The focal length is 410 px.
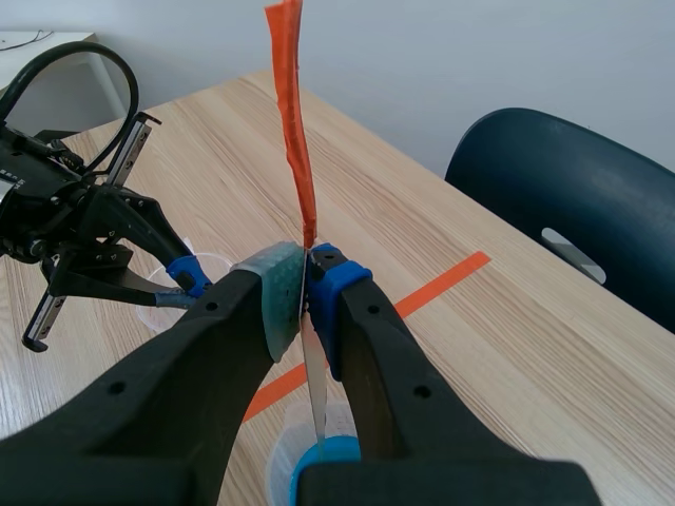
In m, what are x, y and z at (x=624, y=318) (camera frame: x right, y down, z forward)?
(0.291, 0.071, 0.423)

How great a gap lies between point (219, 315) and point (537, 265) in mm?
468

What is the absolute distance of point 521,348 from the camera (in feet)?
1.349

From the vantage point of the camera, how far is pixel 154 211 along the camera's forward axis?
0.271 meters

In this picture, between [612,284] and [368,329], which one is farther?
[612,284]

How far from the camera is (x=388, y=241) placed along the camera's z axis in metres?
0.524

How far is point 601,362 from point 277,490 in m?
0.322

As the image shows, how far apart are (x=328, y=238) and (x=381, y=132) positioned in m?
0.705

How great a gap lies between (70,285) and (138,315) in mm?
231

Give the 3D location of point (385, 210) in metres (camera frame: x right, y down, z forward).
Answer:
(0.056, -0.055, 0.564)

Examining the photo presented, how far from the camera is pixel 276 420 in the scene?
382 mm

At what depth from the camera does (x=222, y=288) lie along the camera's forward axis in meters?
0.095

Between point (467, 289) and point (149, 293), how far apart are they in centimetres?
33.2

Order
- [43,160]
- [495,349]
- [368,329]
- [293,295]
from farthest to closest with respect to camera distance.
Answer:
1. [495,349]
2. [43,160]
3. [293,295]
4. [368,329]

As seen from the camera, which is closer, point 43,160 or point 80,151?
point 43,160

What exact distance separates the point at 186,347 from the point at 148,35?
1306 mm

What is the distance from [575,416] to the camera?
14.25 inches

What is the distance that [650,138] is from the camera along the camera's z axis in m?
0.935

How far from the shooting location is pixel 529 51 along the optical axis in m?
0.904

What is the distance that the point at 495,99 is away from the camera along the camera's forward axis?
1001 millimetres

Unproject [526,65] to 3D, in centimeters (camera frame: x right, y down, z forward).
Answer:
(41.3, -41.9, 92.5)

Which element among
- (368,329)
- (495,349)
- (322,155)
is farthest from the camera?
(322,155)

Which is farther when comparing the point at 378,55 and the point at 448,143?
the point at 448,143
